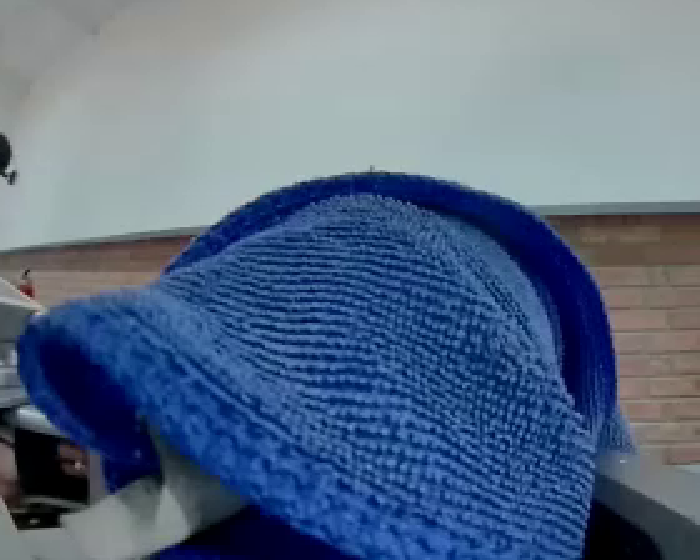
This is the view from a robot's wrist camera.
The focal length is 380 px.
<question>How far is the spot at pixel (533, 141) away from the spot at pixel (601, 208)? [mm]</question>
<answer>257 mm</answer>
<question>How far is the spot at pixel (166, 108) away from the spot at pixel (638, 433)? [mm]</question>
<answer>2446 mm</answer>
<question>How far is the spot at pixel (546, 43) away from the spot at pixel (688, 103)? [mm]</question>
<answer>461 mm</answer>
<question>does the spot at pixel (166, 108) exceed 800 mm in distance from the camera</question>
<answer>yes</answer>
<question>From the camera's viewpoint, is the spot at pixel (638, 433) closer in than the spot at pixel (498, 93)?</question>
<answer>yes</answer>
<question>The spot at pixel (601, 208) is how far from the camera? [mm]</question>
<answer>758 mm</answer>
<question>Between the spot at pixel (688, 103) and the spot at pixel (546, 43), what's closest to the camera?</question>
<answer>the spot at pixel (688, 103)</answer>
